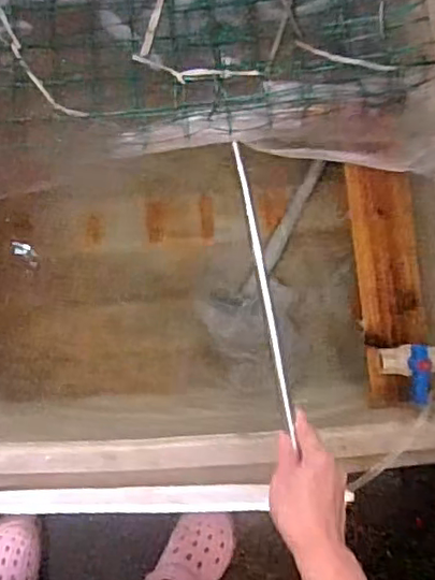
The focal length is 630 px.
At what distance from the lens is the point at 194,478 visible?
83.6 centimetres

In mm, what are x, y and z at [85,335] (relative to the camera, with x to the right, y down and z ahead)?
(-227, 77, 1059)

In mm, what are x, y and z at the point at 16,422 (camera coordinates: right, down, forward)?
(-336, 220, 1029)

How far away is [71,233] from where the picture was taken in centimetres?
101.2

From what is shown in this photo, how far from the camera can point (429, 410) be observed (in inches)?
35.08

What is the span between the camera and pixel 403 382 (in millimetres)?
903

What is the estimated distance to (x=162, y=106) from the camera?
0.88 metres

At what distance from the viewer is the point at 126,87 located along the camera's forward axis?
892 millimetres

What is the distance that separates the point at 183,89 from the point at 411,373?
503mm

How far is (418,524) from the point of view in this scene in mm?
1048

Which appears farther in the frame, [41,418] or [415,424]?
[41,418]

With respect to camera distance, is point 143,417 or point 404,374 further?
point 143,417

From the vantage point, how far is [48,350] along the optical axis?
104.2cm

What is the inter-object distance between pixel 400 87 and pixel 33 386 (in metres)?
0.73

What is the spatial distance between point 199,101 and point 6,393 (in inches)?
22.15

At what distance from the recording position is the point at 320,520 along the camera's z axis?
0.55 m

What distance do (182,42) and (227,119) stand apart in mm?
145

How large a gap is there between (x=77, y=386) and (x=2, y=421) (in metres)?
0.14

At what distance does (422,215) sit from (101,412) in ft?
1.97

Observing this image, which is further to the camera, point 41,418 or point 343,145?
point 41,418

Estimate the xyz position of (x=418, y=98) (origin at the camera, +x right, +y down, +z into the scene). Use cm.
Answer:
(26.9, -26.3, 87.8)
